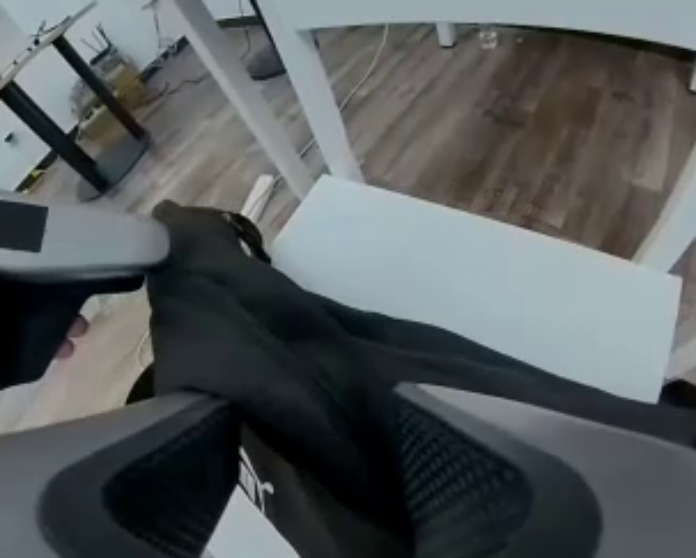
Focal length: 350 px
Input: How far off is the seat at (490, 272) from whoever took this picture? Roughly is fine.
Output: 0.3 m
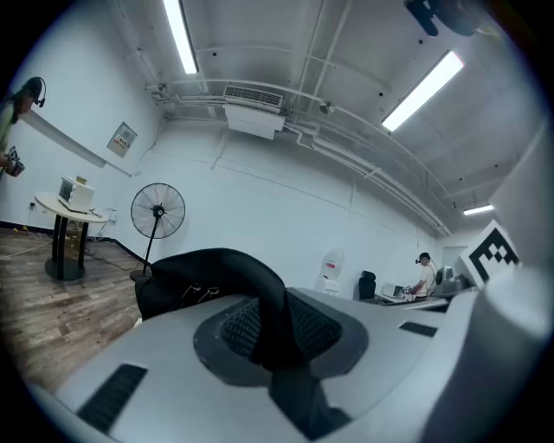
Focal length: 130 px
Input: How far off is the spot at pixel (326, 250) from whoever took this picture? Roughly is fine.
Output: 2.2 m
